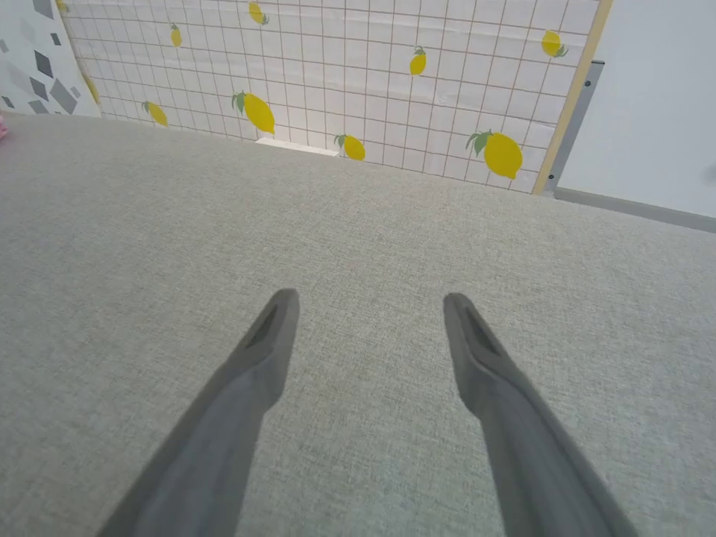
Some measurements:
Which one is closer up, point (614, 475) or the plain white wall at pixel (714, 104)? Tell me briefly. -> Point (614, 475).
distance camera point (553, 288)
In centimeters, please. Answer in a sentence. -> It's about 21.8 centimetres away.
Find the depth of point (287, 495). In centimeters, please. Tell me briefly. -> Roughly 13.1 centimetres from the viewpoint.
